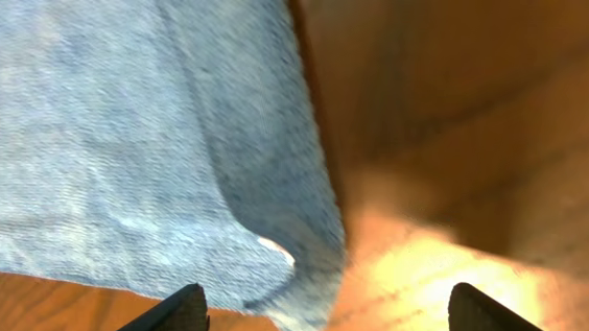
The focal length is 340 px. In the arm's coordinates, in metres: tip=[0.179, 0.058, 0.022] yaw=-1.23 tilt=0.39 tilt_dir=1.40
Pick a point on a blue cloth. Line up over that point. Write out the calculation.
Blue cloth: pixel (130, 147)
Spot straight below the gripper: (356, 256)
Error right in the picture ~ -0.107 m
Error up in the picture ~ 0.037 m
Picture right, in the arm's axes = (cos(yaw), sin(yaw)) = (cos(-1.23), sin(-1.23)) = (0.334, -0.942)
Picture up, in the arm's axes = (-sin(yaw), cos(yaw)) = (0.942, 0.334)
Move = error right * picture right + error up * picture up = -0.107 * (0.334, -0.942) + 0.037 * (0.942, 0.334) = (-0.001, 0.113) m
Goal = tip + move = (0.179, 0.058) + (-0.001, 0.113) = (0.178, 0.171) m
Length of the move = sqrt((-0.001)**2 + 0.113**2) = 0.113 m
Lined up already (within 0.02 m)? 0.113 >= 0.02, so no
